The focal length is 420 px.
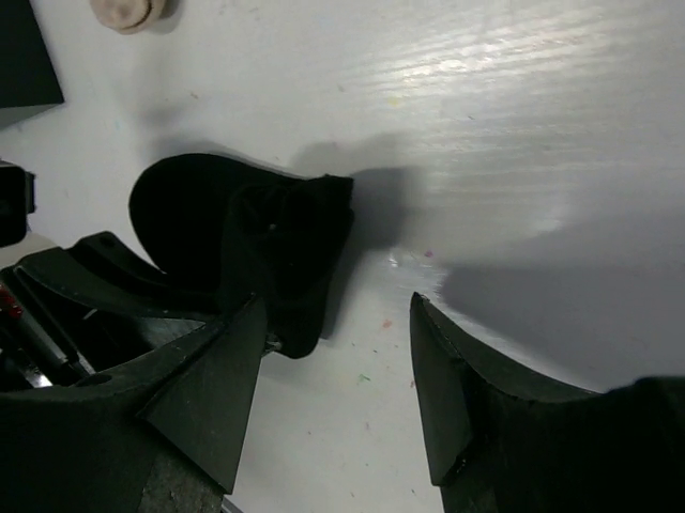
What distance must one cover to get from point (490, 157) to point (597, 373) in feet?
0.24

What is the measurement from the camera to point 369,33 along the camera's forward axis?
0.446 feet

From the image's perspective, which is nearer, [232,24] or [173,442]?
[173,442]

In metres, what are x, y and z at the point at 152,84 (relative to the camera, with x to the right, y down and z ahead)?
(-0.112, -0.095, 0.235)

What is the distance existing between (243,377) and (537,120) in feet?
0.36

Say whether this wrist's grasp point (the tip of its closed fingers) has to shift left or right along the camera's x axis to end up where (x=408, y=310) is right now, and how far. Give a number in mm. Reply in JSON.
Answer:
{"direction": "right", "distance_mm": 28}

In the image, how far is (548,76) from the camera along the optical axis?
10.7 centimetres

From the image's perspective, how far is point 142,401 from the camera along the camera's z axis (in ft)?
0.21

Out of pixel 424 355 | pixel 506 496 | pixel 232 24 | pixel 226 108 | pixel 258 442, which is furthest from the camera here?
pixel 258 442

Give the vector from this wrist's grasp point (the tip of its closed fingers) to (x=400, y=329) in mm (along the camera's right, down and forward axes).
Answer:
(26, 13, 25)

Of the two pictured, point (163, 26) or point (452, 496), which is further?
point (163, 26)

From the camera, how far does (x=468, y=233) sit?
0.454 feet

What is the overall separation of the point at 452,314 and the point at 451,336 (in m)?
0.05

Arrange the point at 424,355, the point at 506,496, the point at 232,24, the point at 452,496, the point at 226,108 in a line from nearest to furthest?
1. the point at 506,496
2. the point at 452,496
3. the point at 424,355
4. the point at 232,24
5. the point at 226,108

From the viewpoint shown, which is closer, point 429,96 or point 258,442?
point 429,96

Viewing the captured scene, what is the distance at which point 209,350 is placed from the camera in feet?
0.31

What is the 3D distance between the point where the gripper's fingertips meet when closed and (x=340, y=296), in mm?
43

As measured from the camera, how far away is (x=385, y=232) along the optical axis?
0.528 feet

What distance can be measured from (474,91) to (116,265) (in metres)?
0.19

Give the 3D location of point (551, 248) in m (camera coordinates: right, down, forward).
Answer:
(0.059, -0.002, 0.122)

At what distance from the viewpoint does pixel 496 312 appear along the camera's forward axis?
14.2 centimetres

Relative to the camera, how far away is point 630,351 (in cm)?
11.8

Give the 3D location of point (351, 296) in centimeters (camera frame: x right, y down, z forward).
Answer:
(0.0, 1.9, 18.7)

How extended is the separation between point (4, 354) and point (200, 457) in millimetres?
176

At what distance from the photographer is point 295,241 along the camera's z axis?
0.524ft

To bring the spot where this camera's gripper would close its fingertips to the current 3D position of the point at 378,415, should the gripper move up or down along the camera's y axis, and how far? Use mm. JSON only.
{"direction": "down", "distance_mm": 60}

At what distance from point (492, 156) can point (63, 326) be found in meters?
0.19
